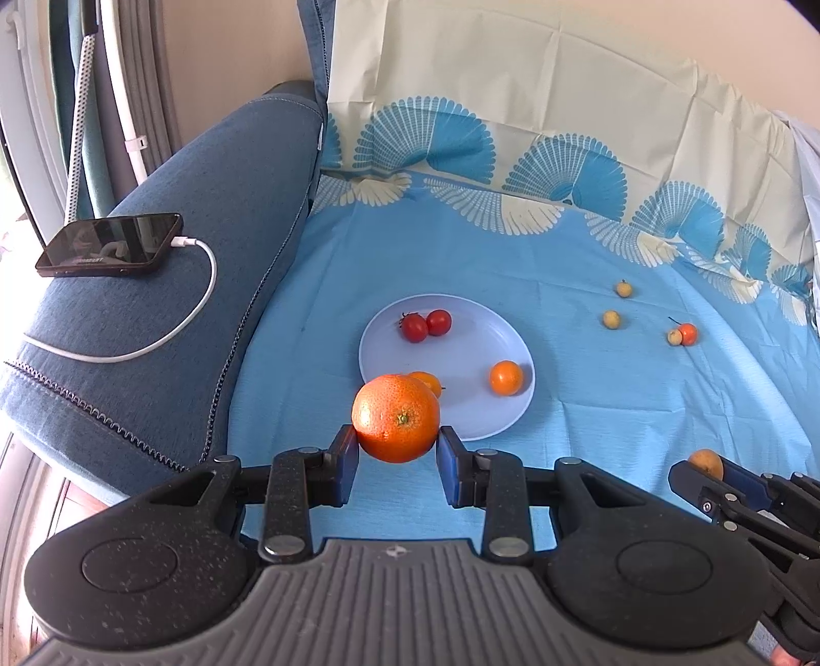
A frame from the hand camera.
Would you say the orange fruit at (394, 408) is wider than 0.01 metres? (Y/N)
Y
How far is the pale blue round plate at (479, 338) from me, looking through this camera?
0.458 metres
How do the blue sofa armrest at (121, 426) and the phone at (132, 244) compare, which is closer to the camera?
the blue sofa armrest
